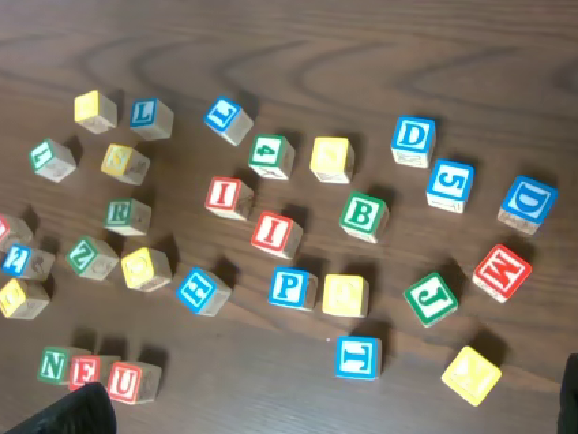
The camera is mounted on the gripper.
Query: Teleop here, how wide is the yellow cube at pixel (345, 287) so I can set the jaws?
Result: The true width of the yellow cube at pixel (345, 287) is 0.034m.
Query: Tell me how far it is between the yellow cube at pixel (345, 287) and the yellow block at pixel (472, 375).
Result: The yellow cube at pixel (345, 287) and the yellow block at pixel (472, 375) are 0.111m apart.
Query: I'd like the distance from the camera to the yellow cube at pixel (345, 287).
Result: Relative to the camera, the yellow cube at pixel (345, 287) sits at a depth of 0.347m.
